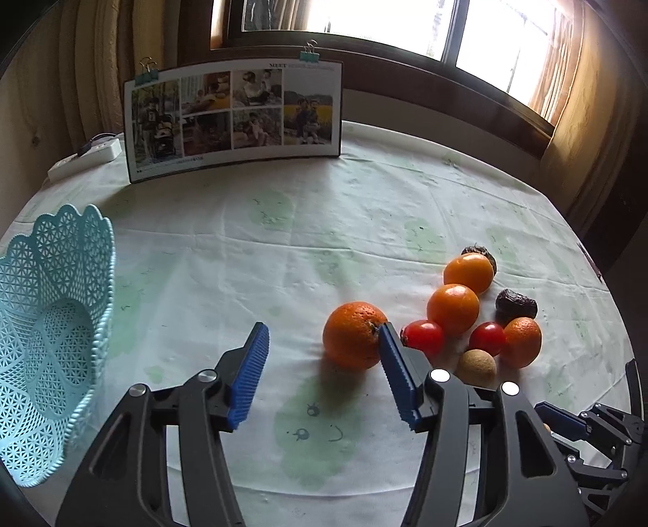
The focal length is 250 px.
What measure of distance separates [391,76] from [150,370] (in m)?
0.773

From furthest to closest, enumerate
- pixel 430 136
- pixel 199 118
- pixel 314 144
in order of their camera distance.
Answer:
pixel 430 136 → pixel 314 144 → pixel 199 118

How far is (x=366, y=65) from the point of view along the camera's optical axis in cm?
50.6

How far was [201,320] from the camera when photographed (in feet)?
0.479

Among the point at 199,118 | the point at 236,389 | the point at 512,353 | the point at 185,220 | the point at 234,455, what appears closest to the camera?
the point at 236,389

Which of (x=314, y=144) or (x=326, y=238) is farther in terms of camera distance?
(x=314, y=144)

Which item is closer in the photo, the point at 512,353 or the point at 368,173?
the point at 512,353

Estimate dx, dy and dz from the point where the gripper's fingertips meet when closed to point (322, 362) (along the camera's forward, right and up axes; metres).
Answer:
(0.009, 0.001, -0.022)

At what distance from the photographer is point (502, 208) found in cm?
32.2

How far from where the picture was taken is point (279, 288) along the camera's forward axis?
0.172 m

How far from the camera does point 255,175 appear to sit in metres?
0.271

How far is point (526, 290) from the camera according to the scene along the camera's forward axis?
0.670 ft

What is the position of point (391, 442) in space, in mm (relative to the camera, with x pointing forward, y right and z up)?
(110, 39, -99)

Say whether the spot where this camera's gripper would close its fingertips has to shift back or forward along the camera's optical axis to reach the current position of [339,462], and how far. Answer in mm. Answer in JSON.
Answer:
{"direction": "back", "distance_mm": 30}

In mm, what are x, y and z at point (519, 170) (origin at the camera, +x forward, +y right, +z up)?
(651, 725, 349)

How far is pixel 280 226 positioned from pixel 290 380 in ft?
0.434

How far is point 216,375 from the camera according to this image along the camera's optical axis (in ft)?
0.239

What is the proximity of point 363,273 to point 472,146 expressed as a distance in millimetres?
740

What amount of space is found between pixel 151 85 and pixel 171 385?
1.061 ft

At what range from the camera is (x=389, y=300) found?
0.581 ft

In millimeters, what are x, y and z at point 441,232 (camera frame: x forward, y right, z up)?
(244, 128, 35)

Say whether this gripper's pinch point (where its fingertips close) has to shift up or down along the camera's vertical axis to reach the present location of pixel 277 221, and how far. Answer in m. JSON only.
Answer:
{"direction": "up", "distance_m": 0.075}

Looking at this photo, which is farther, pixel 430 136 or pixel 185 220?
pixel 430 136

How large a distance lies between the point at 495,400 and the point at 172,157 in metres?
0.361

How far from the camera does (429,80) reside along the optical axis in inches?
20.18

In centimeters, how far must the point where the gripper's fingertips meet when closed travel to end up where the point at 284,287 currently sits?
5.3

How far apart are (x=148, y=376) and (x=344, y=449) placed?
0.121 meters
